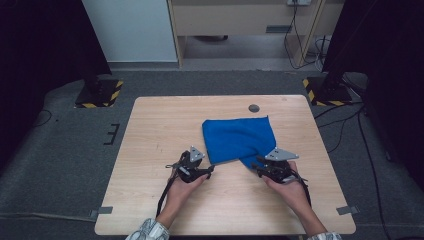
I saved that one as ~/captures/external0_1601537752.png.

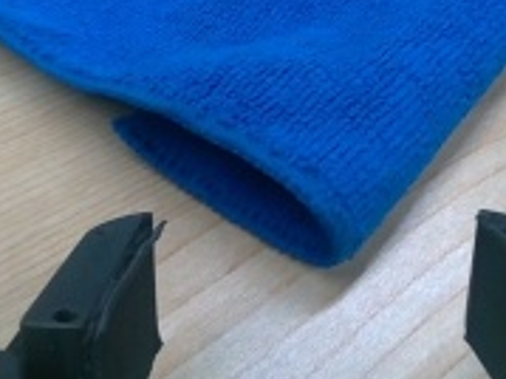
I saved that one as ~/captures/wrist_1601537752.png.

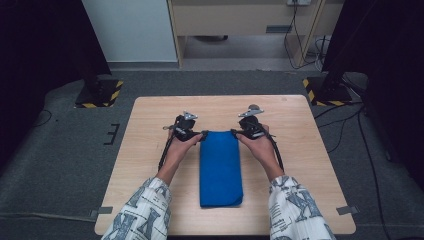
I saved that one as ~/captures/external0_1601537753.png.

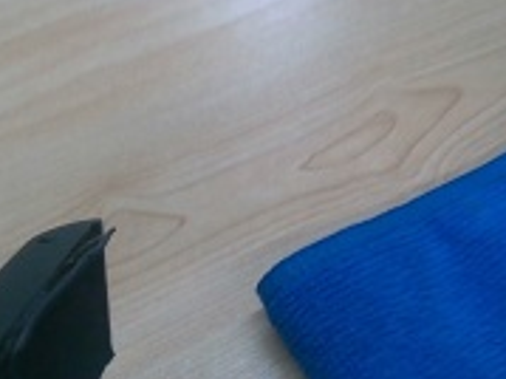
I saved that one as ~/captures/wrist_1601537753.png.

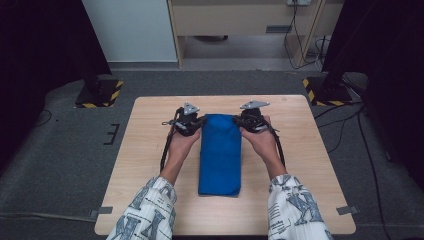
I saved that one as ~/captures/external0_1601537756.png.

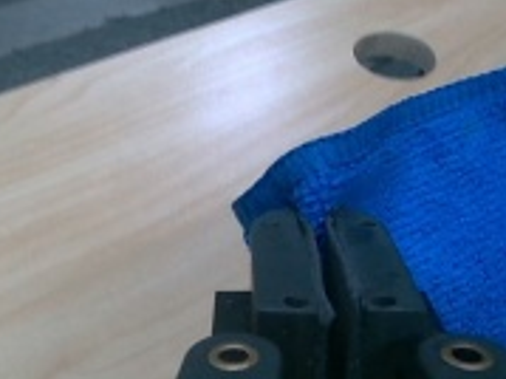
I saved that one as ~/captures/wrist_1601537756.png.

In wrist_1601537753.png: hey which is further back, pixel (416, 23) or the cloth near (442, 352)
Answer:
pixel (416, 23)
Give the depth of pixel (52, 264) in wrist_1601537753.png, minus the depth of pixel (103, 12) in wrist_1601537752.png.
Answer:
-9.4 cm
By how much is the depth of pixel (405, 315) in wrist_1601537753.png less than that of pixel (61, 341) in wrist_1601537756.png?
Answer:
9.0 cm
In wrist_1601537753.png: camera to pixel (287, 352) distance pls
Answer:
14.8 cm
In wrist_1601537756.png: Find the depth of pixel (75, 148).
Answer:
30.5 cm
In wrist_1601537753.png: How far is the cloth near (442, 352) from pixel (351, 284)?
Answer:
2.6 cm
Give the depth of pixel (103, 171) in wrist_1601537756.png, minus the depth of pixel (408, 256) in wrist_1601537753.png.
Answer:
14.2 cm
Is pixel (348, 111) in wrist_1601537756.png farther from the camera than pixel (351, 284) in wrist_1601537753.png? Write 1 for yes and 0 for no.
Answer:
1
